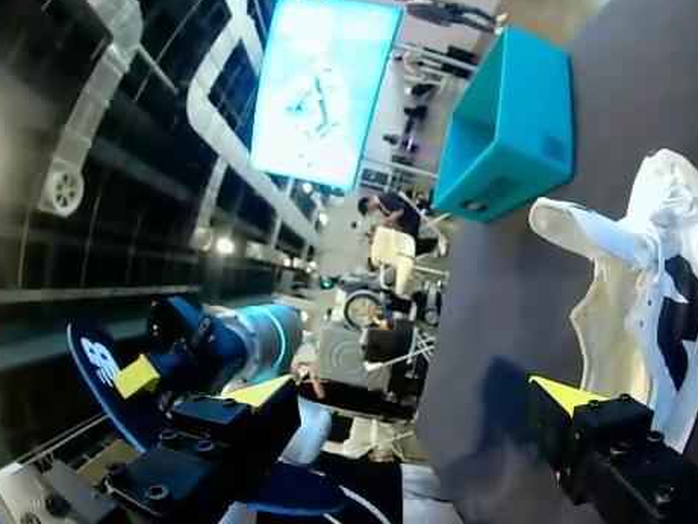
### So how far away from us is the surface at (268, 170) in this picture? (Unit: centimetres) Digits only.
177

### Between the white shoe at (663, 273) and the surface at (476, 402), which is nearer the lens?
white shoe at (663, 273)

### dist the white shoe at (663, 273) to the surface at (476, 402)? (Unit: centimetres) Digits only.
50

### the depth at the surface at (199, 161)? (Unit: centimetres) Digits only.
521

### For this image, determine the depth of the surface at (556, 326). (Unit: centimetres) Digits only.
37

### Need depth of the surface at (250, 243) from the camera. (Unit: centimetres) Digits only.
713

